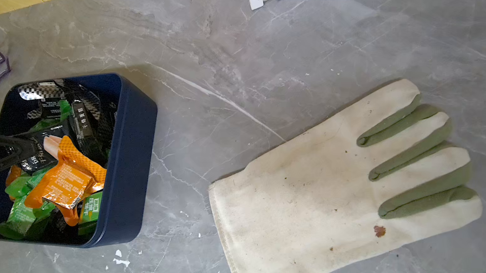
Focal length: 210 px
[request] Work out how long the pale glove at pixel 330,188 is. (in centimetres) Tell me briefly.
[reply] I'd put the pale glove at pixel 330,188 at 25.1 centimeters.
